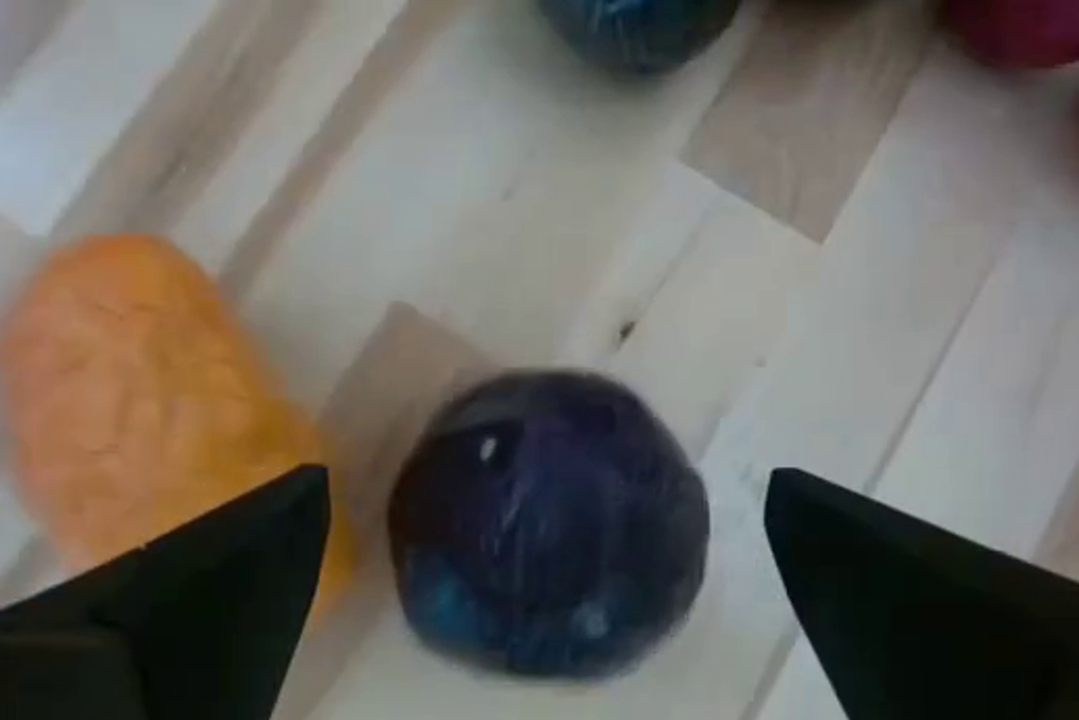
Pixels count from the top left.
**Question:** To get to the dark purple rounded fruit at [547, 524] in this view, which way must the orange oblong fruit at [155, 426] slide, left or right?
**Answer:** Right.

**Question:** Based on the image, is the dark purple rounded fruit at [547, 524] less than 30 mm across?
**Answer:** No.

